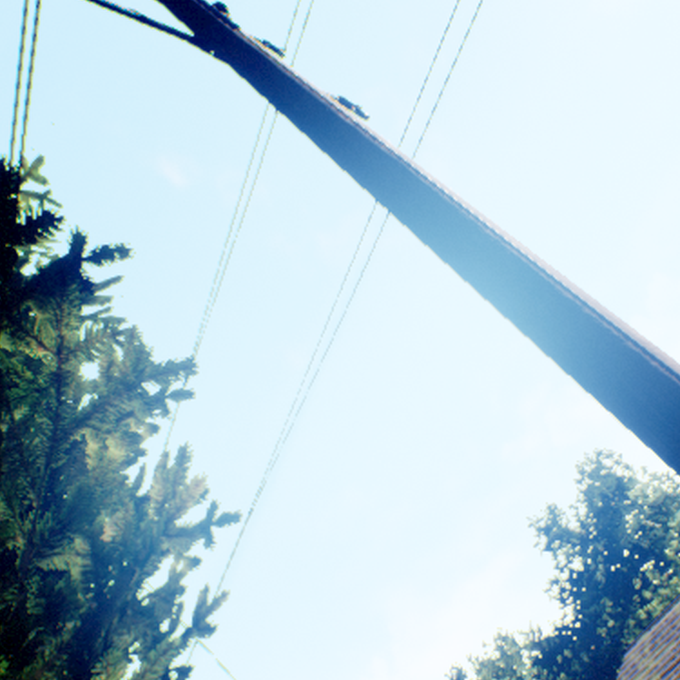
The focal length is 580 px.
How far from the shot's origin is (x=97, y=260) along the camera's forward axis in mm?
3163

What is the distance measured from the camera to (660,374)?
133cm

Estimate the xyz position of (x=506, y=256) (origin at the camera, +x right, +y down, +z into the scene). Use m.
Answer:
(0.53, -0.26, 1.77)

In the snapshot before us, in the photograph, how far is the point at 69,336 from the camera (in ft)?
8.37

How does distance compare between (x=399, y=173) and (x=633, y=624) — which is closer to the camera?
(x=399, y=173)

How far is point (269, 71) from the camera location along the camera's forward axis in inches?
125

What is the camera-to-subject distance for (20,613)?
2.78m

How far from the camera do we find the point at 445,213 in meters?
2.00

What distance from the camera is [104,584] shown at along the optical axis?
247 cm

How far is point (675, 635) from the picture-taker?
20520 millimetres

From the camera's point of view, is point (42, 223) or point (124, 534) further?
point (42, 223)

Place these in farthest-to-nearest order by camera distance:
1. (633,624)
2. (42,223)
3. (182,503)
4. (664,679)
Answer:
(633,624) → (664,679) → (42,223) → (182,503)

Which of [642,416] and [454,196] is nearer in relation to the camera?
[642,416]

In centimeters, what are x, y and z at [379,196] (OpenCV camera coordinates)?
(18, -55, 232)

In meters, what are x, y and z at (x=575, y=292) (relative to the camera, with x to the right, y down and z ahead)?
(0.68, -0.13, 1.60)

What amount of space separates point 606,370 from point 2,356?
2996 mm

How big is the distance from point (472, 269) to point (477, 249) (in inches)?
2.5

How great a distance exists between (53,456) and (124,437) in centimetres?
26

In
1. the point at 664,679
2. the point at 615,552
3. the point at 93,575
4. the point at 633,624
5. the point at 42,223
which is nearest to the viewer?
the point at 93,575

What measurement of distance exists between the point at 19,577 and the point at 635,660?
1082 inches

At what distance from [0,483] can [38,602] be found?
494 mm

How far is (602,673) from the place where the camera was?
198 ft

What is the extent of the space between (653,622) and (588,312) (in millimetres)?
27564
